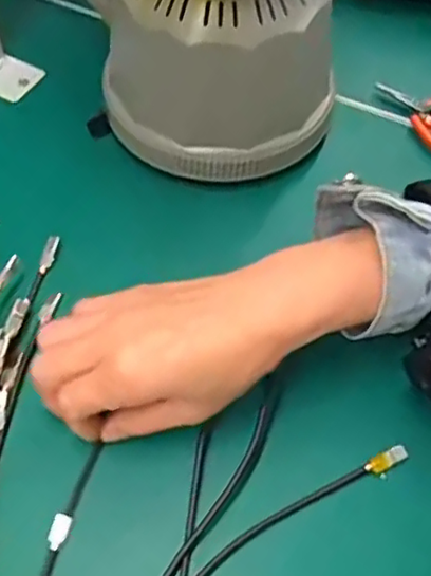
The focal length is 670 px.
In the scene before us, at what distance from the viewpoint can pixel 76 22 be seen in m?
0.530

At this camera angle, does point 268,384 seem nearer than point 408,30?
Yes

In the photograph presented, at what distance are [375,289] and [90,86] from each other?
0.920ft

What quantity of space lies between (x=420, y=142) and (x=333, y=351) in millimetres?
204

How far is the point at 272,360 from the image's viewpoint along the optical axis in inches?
12.62

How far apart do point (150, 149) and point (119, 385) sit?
0.198m

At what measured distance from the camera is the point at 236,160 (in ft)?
1.414

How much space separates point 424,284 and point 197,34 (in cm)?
18.7

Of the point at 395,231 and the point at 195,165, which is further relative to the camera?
the point at 195,165

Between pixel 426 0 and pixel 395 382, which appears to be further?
pixel 426 0

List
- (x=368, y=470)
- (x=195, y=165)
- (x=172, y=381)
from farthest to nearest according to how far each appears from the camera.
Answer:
1. (x=195, y=165)
2. (x=368, y=470)
3. (x=172, y=381)

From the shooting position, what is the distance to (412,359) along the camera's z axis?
34.1cm

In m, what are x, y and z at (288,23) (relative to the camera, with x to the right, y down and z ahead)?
(0.042, -0.151, 0.380)

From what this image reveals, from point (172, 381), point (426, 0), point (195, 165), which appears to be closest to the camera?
point (172, 381)

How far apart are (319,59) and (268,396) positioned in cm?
21.7

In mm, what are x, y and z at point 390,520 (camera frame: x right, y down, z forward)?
(92, 122, 352)

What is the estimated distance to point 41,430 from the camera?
0.365m

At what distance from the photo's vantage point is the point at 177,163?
1.450ft

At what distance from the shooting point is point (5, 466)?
352 millimetres

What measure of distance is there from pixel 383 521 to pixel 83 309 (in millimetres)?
193

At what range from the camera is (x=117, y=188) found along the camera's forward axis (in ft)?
1.511

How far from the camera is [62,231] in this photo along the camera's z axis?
17.90 inches

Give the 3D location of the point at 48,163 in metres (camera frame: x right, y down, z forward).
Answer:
(-0.119, -0.089, 0.479)
